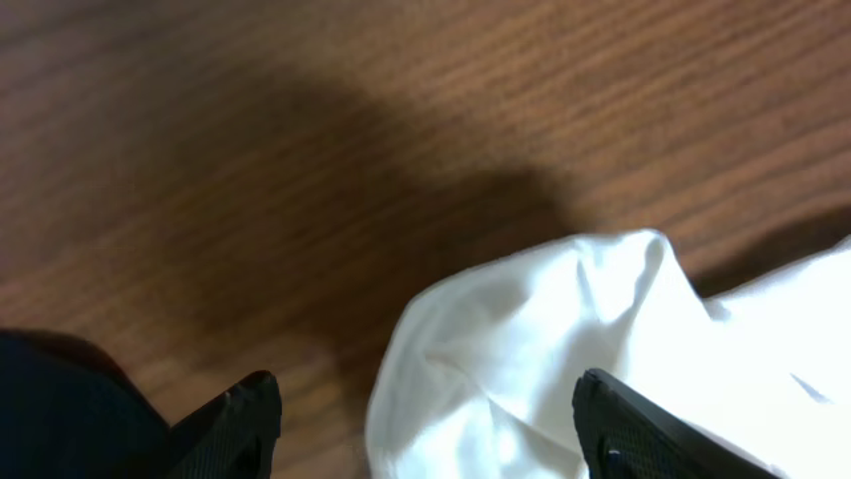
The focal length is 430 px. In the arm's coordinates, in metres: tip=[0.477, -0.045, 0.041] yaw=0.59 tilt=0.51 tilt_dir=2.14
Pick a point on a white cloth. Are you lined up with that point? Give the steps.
White cloth: at (587, 304)
Going straight down, the gripper lands at: (423, 364)
Offset right in the image ≈ 0.042 m
Offset up in the image ≈ 0.019 m
Image right, in the arm's axes = (cos(yaw), sin(yaw)) = (cos(0.59), sin(0.59)) = (0.831, 0.556)
Image up, in the arm's axes = (-sin(yaw), cos(yaw)) = (-0.556, 0.831)
Move = offset right * image right + offset up * image up = 0.042 * (0.831, 0.556) + 0.019 * (-0.556, 0.831) = (0.024, 0.039) m
Target = tip + move = (0.477, -0.045) + (0.024, 0.039) = (0.501, -0.006) m
Length of the move = sqrt(0.024^2 + 0.039^2) = 0.046 m
Lined up (within 0.02 m)? 0.046 >= 0.02, so no
